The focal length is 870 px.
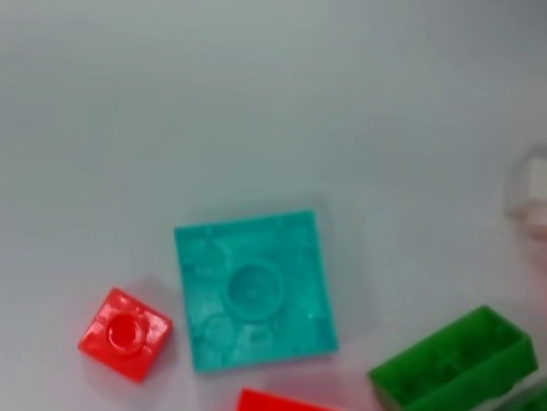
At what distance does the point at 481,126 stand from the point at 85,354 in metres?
0.11

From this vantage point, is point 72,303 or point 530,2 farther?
point 530,2

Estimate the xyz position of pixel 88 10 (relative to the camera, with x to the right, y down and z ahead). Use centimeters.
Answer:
(-4.4, -4.7, 20.6)

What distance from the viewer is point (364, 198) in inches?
8.02

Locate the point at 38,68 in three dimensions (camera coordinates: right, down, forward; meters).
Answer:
(-0.055, -0.032, 0.202)

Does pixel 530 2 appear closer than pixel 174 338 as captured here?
No

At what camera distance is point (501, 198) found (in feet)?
0.68

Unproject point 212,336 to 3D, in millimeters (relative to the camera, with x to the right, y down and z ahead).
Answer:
(-13, 28, 186)

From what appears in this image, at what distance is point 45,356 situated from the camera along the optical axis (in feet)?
0.62

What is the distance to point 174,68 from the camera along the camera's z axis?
20.6 centimetres

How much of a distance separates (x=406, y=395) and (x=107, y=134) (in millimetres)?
88

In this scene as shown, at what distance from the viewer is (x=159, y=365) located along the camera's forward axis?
7.48 inches

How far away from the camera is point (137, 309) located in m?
0.19

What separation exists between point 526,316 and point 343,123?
59 mm

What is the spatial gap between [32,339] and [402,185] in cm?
9.1

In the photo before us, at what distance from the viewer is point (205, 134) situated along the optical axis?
20.3cm

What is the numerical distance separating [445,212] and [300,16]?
58 mm

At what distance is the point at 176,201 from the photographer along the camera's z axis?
199 mm

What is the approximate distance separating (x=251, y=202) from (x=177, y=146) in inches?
0.85

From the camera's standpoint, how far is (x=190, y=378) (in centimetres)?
19.0
